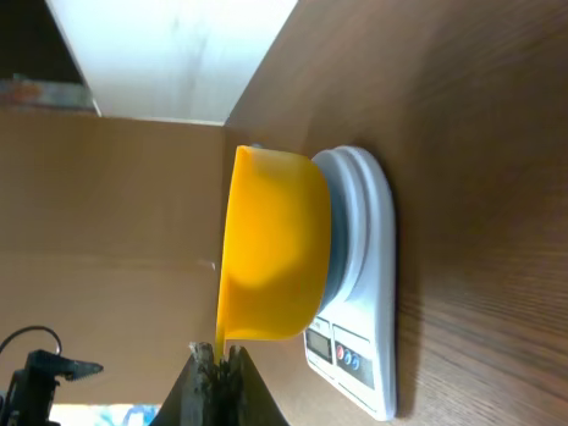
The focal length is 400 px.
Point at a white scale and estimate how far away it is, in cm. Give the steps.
Position in the image: (349, 333)
Opposite edges: (349, 147), (349, 398)
Span in pixels = 398 − 147 = 251 px
True span ≈ 21.6 cm
Depth = focal length × true span ÷ span in pixels = 400 × 21.6 ÷ 251 = 34.4 cm
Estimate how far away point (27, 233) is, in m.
1.083
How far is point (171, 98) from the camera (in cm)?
98.9
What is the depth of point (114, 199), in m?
1.119
